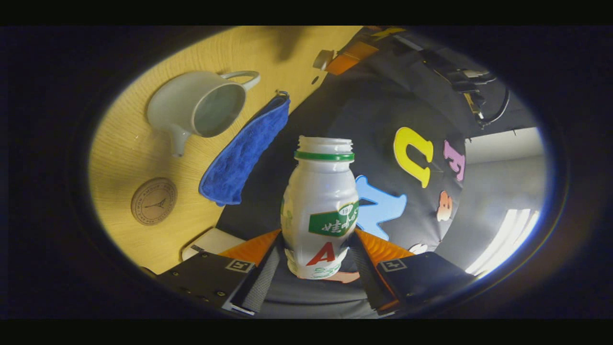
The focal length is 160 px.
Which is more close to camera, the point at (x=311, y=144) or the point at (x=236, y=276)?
point at (x=236, y=276)

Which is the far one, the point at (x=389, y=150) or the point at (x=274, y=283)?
point at (x=389, y=150)

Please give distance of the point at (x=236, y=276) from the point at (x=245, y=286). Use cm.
0.8

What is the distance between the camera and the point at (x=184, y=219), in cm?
28.4

